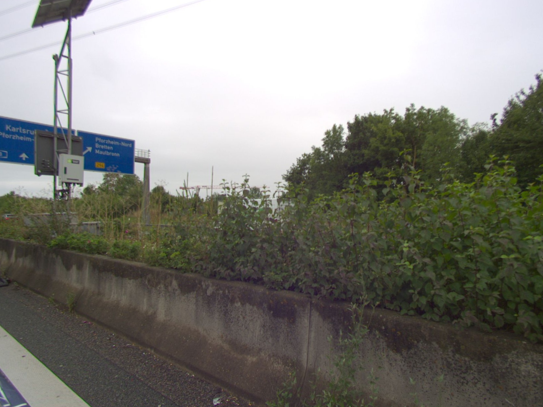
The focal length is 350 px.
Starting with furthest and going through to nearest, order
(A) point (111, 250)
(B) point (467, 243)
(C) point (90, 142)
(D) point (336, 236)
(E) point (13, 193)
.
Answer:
(C) point (90, 142) > (E) point (13, 193) > (A) point (111, 250) > (D) point (336, 236) > (B) point (467, 243)

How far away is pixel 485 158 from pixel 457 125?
349 cm

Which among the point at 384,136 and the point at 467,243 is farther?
the point at 384,136

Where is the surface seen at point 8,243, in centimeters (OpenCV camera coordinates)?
(-639, 94, 833)

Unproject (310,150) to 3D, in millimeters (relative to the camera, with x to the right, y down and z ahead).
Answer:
(4293, -5641, 37867)

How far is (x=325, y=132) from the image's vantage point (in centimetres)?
3735

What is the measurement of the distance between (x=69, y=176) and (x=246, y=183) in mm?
6737

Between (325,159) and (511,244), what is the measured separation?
3363cm

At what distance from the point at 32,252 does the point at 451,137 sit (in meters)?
28.1

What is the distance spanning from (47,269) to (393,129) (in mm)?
32736

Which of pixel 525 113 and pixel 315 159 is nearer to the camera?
pixel 525 113

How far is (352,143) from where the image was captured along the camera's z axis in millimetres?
34833

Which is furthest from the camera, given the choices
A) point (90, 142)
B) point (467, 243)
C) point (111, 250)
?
point (90, 142)

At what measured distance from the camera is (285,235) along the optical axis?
3348mm

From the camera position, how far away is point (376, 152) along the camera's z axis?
108ft

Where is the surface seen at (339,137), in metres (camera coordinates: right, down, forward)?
(7.13, -6.79, 36.61)

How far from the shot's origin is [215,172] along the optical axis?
412 centimetres

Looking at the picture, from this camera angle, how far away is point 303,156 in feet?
145

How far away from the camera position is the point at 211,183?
399 cm

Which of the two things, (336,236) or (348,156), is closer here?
(336,236)

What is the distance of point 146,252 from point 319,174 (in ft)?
103

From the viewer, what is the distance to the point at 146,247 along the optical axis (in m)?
5.44

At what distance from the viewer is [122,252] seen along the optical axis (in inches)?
197
